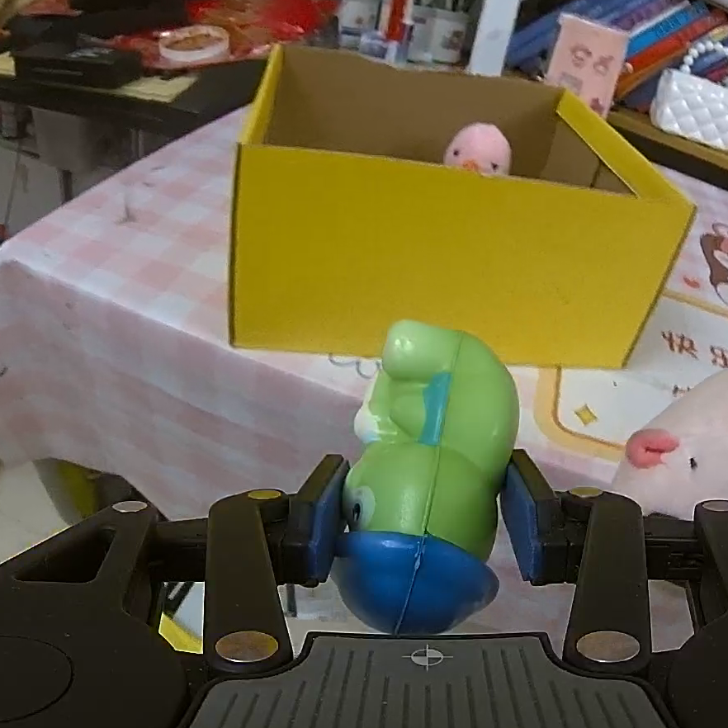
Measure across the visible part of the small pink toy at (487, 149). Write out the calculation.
Actual size ≈ 4.5 cm
Opposite edges: (450, 140), (511, 155)
Size in the image = √((511 - 450)² + (155 - 140)²) = 63 px
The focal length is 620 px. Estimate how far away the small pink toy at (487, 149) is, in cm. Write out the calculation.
Distance = focal length × actual size / size in the image = 620 × 4.5 / 63 = 44.3 cm
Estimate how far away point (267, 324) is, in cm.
31.7
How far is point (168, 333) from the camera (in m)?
0.328
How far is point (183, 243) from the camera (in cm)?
39.5
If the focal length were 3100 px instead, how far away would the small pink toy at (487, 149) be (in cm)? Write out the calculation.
Distance = focal length × actual size / size in the image = 3100 × 4.5 / 63 = 221.4 cm
